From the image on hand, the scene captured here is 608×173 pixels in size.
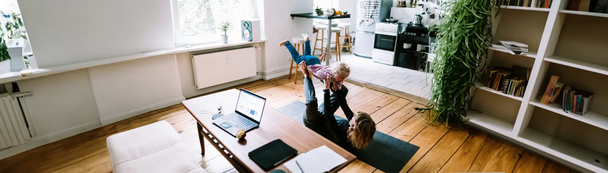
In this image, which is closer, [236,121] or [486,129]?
[236,121]

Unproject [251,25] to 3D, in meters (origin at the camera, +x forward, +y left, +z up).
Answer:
(4.32, 0.79, 0.91)

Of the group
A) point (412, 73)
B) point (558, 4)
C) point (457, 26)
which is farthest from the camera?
point (412, 73)

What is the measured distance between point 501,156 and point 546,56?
0.98 meters

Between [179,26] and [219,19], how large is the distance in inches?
25.0

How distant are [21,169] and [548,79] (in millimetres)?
4800

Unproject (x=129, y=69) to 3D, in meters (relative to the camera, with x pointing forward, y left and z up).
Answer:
(3.24, 1.97, 0.19)

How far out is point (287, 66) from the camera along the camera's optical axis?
523 cm

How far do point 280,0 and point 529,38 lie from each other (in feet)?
10.8

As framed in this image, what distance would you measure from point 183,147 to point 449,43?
2652 millimetres

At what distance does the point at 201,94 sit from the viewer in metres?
4.14

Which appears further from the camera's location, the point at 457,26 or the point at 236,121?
the point at 457,26

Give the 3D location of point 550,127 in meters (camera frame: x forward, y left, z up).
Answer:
(2.86, -2.45, -0.40)

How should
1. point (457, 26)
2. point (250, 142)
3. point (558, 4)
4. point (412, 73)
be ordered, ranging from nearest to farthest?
point (250, 142) < point (558, 4) < point (457, 26) < point (412, 73)

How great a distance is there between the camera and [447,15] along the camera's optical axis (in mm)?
2918

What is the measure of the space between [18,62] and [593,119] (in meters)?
5.00

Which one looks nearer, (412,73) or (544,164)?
(544,164)

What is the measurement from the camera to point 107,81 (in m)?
3.11

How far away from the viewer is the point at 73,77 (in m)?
2.89

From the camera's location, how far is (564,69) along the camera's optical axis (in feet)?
8.73

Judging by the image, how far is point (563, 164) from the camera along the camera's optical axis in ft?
8.45

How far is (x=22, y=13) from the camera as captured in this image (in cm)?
248

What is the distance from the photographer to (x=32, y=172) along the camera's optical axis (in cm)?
237
